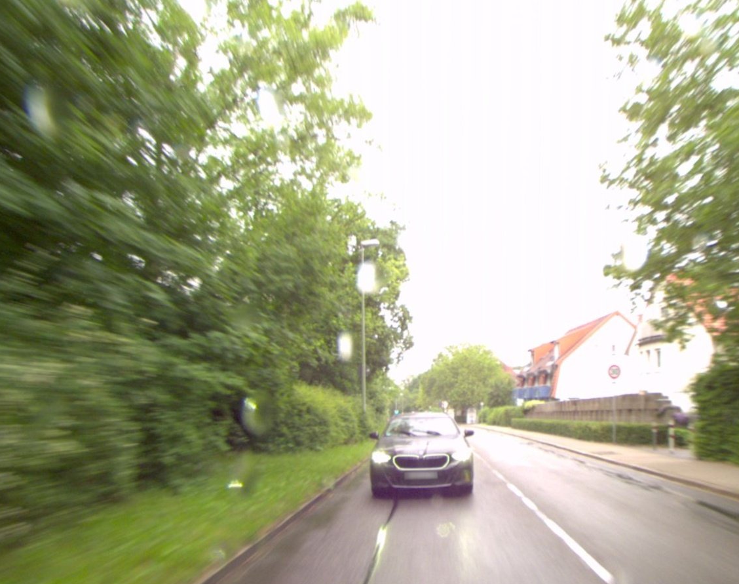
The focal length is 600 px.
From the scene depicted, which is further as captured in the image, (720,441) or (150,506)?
(720,441)

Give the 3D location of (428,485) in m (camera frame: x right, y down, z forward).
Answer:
(1.13, 3.54, 10.56)

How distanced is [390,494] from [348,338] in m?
20.6

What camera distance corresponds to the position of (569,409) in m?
34.2

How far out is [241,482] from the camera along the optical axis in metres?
10.6

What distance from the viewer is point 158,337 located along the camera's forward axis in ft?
35.6

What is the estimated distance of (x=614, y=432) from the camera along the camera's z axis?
22846 millimetres

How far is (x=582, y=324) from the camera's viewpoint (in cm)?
6670

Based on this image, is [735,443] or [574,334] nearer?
[735,443]

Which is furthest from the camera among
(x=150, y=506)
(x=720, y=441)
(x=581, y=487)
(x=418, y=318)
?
(x=418, y=318)

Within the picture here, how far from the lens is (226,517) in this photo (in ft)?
25.3

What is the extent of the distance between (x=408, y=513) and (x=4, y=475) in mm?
6069

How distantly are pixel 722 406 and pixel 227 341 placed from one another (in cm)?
1167

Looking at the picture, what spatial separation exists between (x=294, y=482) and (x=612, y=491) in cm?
635

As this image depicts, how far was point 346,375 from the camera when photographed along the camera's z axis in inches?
1231

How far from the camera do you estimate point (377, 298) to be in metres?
31.3

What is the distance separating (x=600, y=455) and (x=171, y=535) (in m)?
16.3

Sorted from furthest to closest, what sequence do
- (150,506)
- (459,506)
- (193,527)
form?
(459,506)
(150,506)
(193,527)

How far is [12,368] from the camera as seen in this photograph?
253 inches

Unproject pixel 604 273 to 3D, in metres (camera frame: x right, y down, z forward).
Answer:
(7.29, -0.57, 18.11)

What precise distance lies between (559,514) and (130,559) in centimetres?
615

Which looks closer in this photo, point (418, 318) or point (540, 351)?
point (418, 318)

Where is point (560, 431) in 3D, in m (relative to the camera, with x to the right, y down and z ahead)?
(10.92, 7.75, 31.93)
